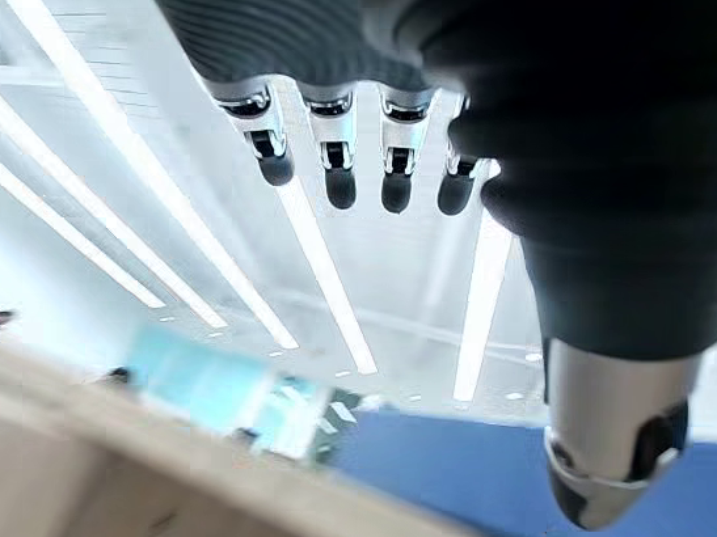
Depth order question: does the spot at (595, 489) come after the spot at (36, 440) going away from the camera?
Nope

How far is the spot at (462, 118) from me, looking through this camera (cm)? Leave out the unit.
6.5

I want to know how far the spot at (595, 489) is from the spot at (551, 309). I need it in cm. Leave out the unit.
4.3

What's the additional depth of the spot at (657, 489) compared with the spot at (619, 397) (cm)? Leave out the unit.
5.9

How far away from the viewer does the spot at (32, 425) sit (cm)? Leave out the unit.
15.2

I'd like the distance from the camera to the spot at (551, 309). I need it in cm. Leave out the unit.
6.8

